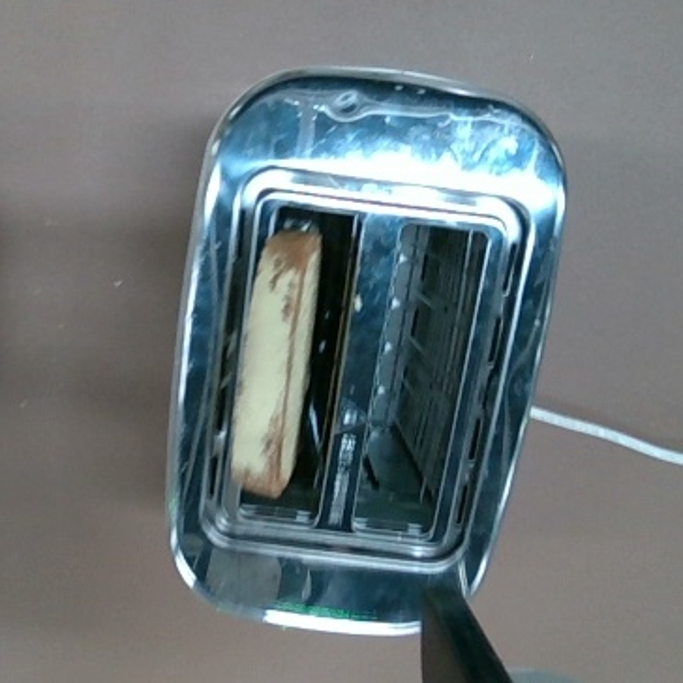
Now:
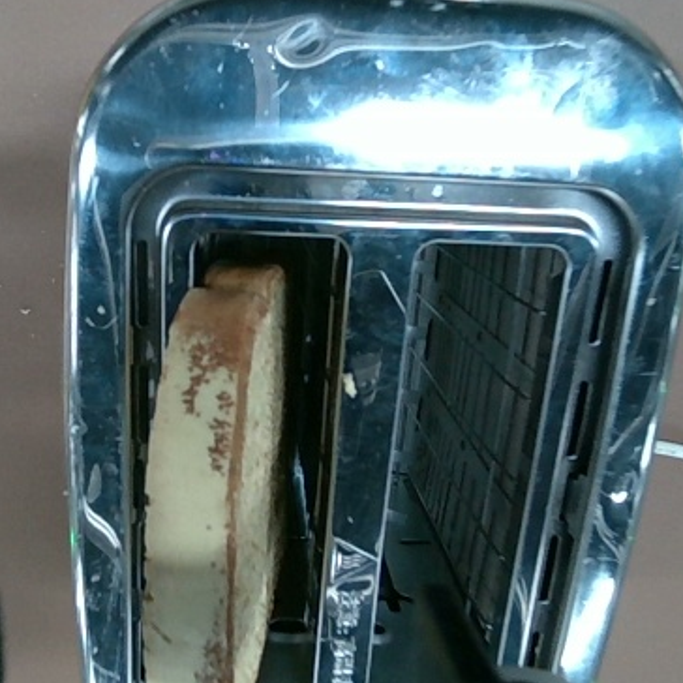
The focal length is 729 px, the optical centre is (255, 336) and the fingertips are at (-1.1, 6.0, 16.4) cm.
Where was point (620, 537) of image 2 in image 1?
[517, 420]
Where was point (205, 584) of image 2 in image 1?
[273, 381]
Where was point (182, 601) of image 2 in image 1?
[260, 388]
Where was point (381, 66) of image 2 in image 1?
[388, 121]
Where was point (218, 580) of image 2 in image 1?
[281, 380]
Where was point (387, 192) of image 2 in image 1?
[387, 191]
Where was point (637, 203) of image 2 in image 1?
[530, 210]
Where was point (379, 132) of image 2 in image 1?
[385, 158]
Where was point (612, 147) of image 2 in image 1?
[514, 176]
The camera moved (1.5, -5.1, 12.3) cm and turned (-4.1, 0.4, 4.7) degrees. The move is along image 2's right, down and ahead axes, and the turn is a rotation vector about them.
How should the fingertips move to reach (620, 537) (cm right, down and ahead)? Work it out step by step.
Same point in image 1: (517, 420)
Lens distortion: small
Corrected for the turn = (517, 420) rotated by (4.1, -0.4, -4.7) degrees = (514, 346)
Disparity in y = 346 - 537 = -191 px
Pixels from centre = 346 - 336 = 10 px
Depth = (focal length * move down - pixels from centre * move ahead) / disparity = (729 * (-5.1) - 10 * 12.3) / (-191) = (-3717.9 - 123) / (-191) = -3840.9 / (-191) = 20.1 cm
Right of the camera = (x - centre x) * depth / focal length = (620 - 255) * 20.1 / 729 = 10.1 cm
Down from the camera = (y - centre y) * depth / focal length = (537 - 336) * 20.1 / 729 = 5.5 cm
Offset = (right, down, depth) - fingertips = (10.1, 5.5, 20.1) - (-1.1, 6.0, 16.4) = (11.2, -0.5, 3.7) cm
Between the fingers? no
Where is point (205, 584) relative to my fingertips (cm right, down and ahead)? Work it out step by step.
Same point in image 1: (273, 381)
Lens distortion: small
Corrected for the turn = (273, 381) rotated by (4.1, -0.4, -4.7) degrees = (269, 327)
Disparity in y = 327 - 584 = -257 px
Pixels from centre = 327 - 336 = -9 px
Depth = (focal length * move down - pixels from centre * move ahead) / disparity = (729 * (-5.1) - (-9) * 12.3) / (-257) = (-3717.9 - (-110.7)) / (-257) = -3607.2 / (-257) = 14.0 cm
Right of the camera = (x - centre x) * depth / focal length = (205 - 255) * 14.0 / 729 = -1.0 cm
Down from the camera = (y - centre y) * depth / focal length = (584 - 336) * 14.0 / 729 = 4.8 cm
Offset = (right, down, depth) - fingertips = (-1.0, 4.8, 14.0) - (-1.1, 6.0, 16.4) = (0.1, -1.2, -2.4) cm
Between the fingers? maybe
